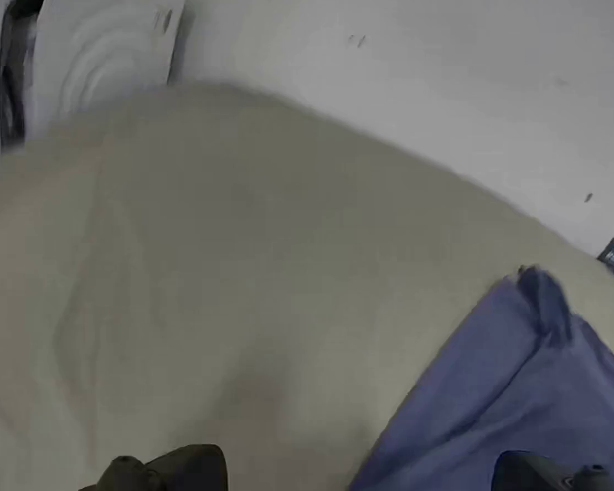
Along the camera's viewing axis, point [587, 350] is 0.32 meters out.
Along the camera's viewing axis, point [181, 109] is 0.68 meters out.
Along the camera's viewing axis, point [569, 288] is 0.53 meters out.
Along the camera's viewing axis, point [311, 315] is 0.29 meters out.
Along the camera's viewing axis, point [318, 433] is 0.20 meters out.
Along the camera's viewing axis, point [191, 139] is 0.54 meters out.
